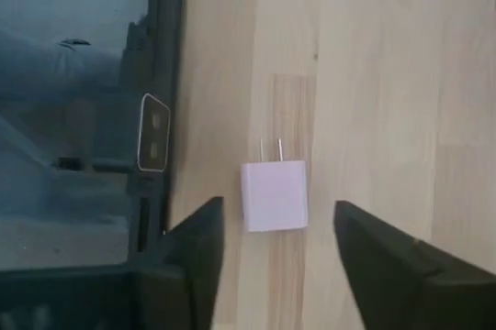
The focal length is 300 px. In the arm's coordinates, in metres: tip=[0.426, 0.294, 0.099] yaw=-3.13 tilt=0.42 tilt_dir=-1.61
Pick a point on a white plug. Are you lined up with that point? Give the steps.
White plug: pixel (275, 194)
Spot straight below the gripper: (276, 203)
Offset right in the image ~ -0.001 m
Offset up in the image ~ 0.005 m
Image right, in the arm's axes = (cos(yaw), sin(yaw)) = (cos(-3.13), sin(-3.13)) = (-1.000, -0.012)
Image up, in the arm's axes = (-sin(yaw), cos(yaw)) = (0.012, -1.000)
Move = offset right * image right + offset up * image up = -0.001 * (-1.000, -0.012) + 0.005 * (0.012, -1.000) = (0.001, -0.005) m
Target = tip + move = (0.426, 0.294) + (0.001, -0.005) = (0.427, 0.289) m
Distance to move = sqrt(0.001**2 + (-0.005)**2) = 0.005 m
Lined up (within 0.02 m)? 0.005 < 0.02, so yes
